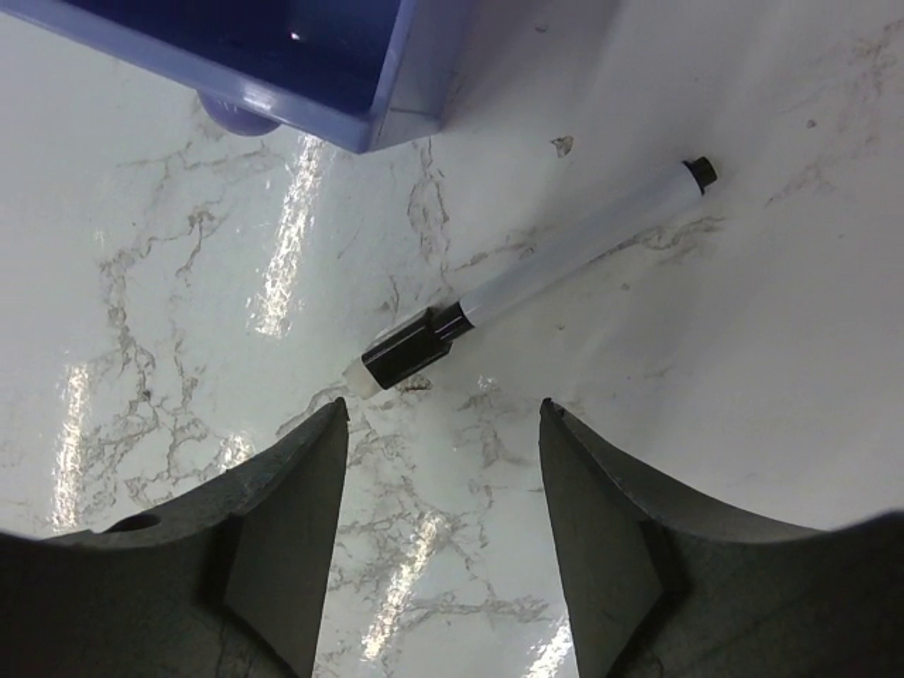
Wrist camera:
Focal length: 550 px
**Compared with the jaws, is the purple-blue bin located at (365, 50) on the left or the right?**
That's left.

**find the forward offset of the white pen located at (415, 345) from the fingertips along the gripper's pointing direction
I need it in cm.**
Around 2.0cm forward.

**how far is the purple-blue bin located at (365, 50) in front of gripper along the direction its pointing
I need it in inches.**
About 2.5in.

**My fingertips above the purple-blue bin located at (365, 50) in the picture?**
No.

